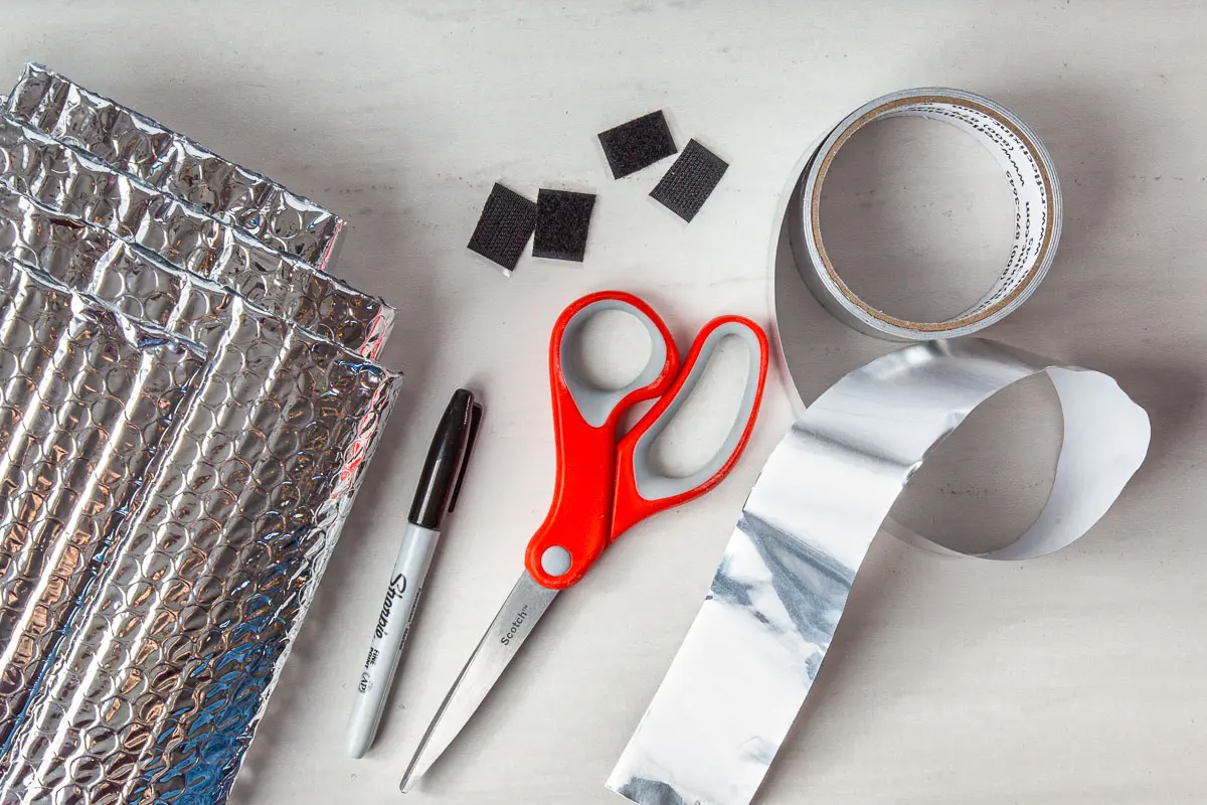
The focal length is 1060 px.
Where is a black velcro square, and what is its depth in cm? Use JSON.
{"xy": [503, 227], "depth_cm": 38.8}
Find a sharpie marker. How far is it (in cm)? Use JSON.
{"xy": [412, 562], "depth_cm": 37.7}
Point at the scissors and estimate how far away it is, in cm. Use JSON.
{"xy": [596, 483], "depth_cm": 37.8}
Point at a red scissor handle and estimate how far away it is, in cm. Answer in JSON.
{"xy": [589, 441], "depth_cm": 37.7}
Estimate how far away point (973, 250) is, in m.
0.391
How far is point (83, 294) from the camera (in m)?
0.332
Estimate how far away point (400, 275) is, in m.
0.393
